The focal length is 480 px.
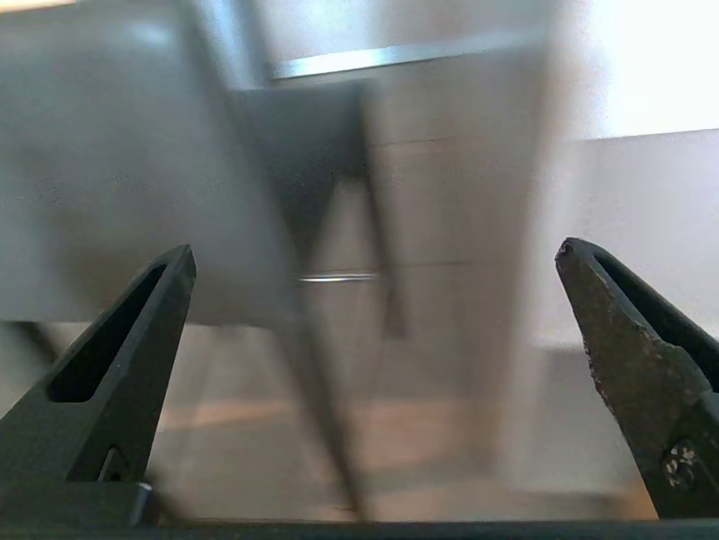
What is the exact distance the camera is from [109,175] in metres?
0.317

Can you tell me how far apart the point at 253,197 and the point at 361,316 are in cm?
76.2

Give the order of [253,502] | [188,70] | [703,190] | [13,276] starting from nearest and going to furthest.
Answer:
[188,70]
[13,276]
[703,190]
[253,502]

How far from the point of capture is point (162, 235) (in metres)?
0.350

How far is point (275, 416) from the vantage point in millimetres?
917

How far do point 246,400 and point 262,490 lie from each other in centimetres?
18.8

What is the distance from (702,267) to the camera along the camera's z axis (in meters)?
0.466

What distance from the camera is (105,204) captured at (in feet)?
1.102

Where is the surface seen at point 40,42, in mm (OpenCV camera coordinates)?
(-180, -128, 261)

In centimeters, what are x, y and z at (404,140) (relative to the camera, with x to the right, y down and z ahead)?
(14.2, -42.0, 157.8)

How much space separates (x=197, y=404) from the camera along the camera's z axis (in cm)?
95.9

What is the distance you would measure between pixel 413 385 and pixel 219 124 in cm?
73.4

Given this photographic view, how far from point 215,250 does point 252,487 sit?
0.615 metres

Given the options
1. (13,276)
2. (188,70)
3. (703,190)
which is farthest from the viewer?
(703,190)

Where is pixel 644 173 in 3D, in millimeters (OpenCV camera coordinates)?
(337, -114, 580)

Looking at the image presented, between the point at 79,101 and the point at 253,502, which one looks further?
the point at 253,502

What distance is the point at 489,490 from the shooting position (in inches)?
30.27

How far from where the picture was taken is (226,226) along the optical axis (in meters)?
0.338

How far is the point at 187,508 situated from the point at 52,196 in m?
0.670

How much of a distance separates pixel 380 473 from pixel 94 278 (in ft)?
1.960

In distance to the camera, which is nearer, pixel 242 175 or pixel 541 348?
pixel 242 175

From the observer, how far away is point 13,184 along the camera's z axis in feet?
1.086

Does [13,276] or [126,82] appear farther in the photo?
[13,276]
